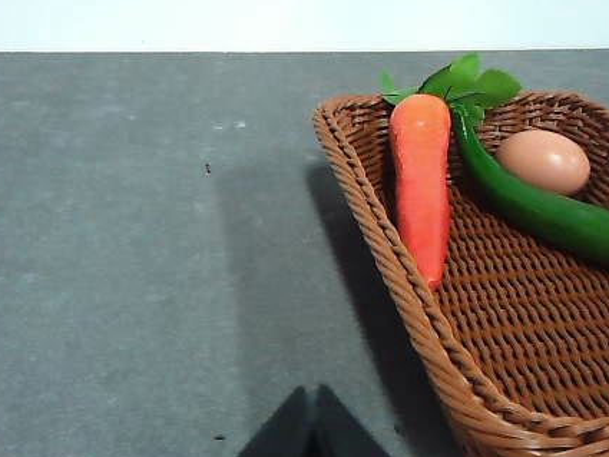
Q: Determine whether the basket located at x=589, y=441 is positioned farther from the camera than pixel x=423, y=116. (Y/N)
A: N
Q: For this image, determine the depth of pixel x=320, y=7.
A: approximately 0.728 m
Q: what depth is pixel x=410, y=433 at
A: approximately 0.275 m
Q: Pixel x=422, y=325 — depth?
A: approximately 0.237 m
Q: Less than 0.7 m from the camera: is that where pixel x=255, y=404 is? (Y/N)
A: Y
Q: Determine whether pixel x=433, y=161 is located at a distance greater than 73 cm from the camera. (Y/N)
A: N
